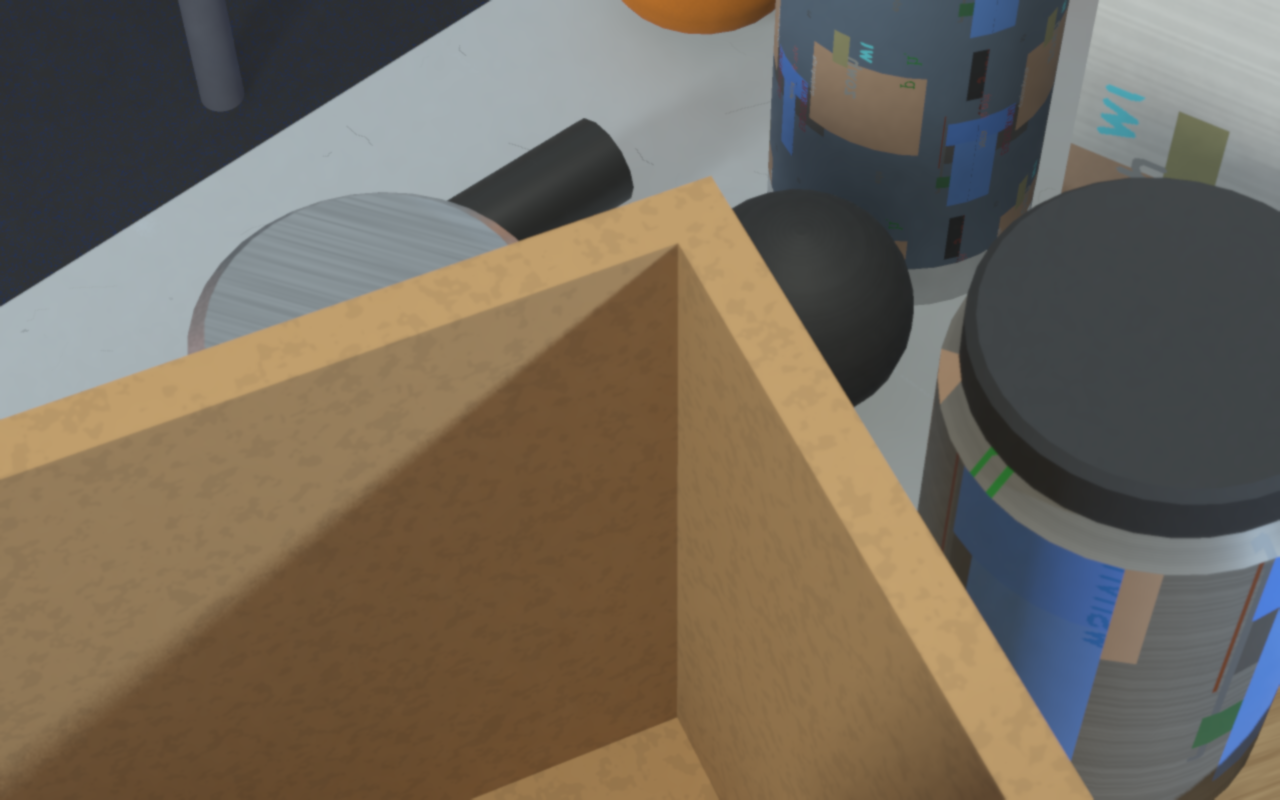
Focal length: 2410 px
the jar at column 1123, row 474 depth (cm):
42
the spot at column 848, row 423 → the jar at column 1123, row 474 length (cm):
6
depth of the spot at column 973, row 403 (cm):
45
